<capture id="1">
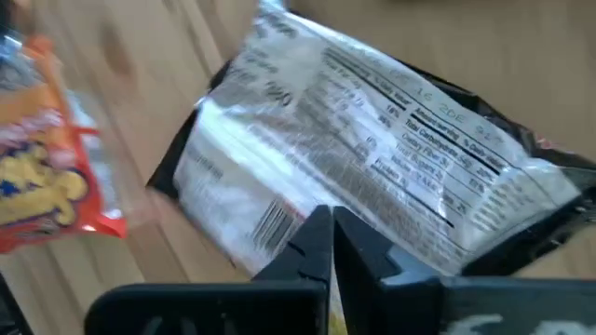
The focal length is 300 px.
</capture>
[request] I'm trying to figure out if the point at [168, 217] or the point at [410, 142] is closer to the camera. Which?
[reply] the point at [410, 142]
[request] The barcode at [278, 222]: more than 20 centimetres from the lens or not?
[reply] no
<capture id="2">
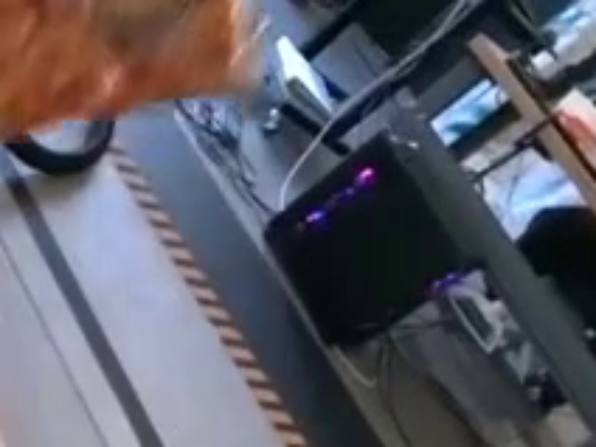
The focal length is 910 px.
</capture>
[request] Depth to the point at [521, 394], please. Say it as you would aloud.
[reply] three hundred thirty-six centimetres
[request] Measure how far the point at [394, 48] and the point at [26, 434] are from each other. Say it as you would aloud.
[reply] two hundred ninety-four centimetres
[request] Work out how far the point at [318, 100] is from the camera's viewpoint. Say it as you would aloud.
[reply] four hundred five centimetres
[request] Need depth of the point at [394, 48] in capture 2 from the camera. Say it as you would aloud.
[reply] four hundred twenty-two centimetres
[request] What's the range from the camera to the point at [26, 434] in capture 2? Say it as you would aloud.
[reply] one hundred sixty-seven centimetres
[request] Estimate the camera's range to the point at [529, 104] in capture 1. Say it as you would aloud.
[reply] eleven centimetres
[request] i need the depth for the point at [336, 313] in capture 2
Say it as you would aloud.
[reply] three hundred ten centimetres
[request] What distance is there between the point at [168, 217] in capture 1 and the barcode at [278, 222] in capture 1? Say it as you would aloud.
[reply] ten centimetres
